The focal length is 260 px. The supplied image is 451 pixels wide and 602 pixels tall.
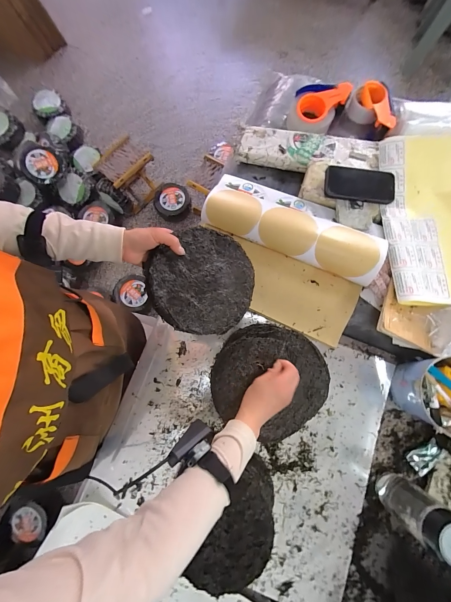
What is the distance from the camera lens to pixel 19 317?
0.260 meters

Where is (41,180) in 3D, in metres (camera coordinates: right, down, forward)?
(-0.963, -0.633, 1.372)

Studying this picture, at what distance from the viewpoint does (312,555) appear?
0.557 metres

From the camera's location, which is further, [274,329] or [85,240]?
[274,329]

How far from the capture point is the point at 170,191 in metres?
1.441

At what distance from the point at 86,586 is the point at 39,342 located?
0.223 m

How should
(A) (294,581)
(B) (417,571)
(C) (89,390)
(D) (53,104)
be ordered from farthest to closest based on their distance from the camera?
(D) (53,104) → (A) (294,581) → (B) (417,571) → (C) (89,390)

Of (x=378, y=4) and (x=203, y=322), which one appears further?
(x=378, y=4)

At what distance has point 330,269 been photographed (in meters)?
0.615

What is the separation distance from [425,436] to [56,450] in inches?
29.37

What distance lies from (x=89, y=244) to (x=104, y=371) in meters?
0.220

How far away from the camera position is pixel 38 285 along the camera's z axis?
31.8 cm

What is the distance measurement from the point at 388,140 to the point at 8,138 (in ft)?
6.557

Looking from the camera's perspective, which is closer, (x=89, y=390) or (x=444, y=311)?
(x=89, y=390)

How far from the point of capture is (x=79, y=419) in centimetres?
41.5

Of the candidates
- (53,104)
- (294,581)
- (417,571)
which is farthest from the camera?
(53,104)

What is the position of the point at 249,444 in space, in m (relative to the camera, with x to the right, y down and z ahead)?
(0.038, 0.228, 0.414)

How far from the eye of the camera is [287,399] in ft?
1.512

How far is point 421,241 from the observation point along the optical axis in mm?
594

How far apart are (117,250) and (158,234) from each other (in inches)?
3.03

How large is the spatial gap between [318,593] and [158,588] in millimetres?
508

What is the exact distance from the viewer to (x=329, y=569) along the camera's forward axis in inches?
21.73

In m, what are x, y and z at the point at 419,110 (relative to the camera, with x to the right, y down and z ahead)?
(0.498, -0.489, 0.672)
